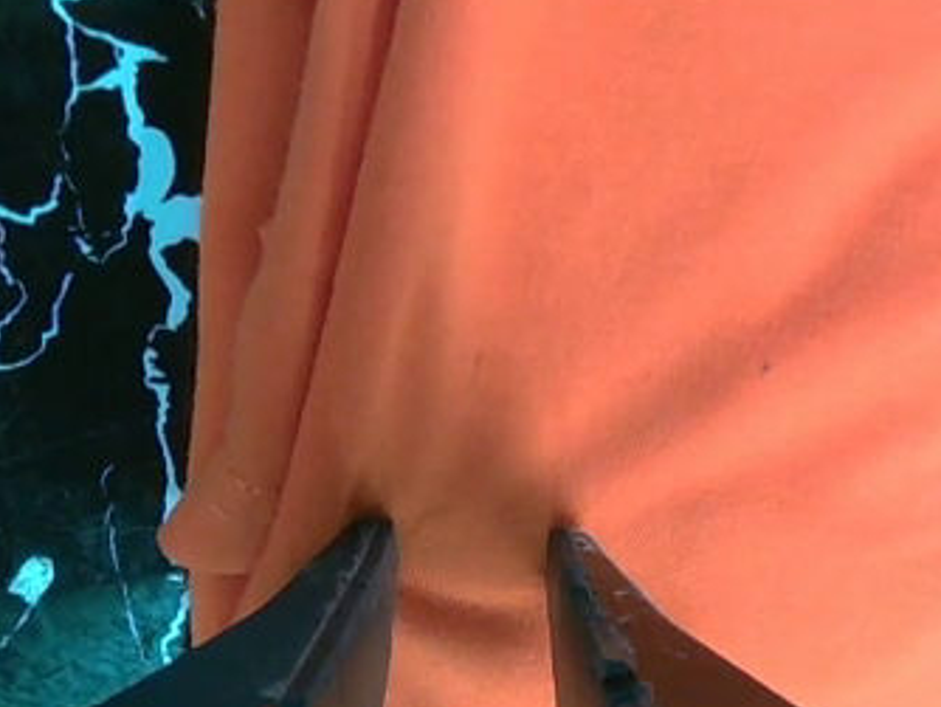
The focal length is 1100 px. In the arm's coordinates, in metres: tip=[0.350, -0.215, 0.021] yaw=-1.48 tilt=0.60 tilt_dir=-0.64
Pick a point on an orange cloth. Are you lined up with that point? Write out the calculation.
Orange cloth: at (793, 164)
Where the gripper would land if lowered vertically: (460, 563)
Gap right in the image ≈ 0.044 m
Gap up in the image ≈ 0.052 m
Image right, in the arm's axes = (cos(yaw), sin(yaw)) = (cos(-1.48), sin(-1.48)) = (0.091, -0.996)
Image up, in the arm's axes = (-sin(yaw), cos(yaw)) = (0.996, 0.091)
Move = gap right · image right + gap up · image up = 0.044 · (0.091, -0.996) + 0.052 · (0.996, 0.091) = (0.056, -0.039) m
Goal = tip + move = (0.350, -0.215) + (0.056, -0.039) = (0.406, -0.254) m
Length of the move = √(0.056² + (-0.039)²) = 0.068 m
Lined up (within 0.02 m)? 0.068 ≥ 0.02, so no
